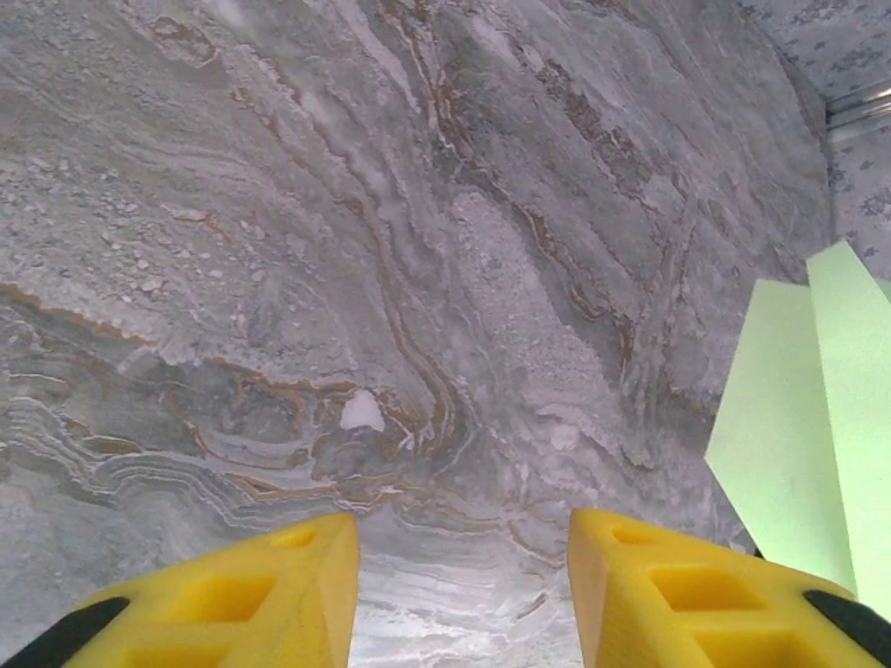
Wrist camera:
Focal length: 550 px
tool tip to the green paper at (808, 418) (centimetres): 23.2
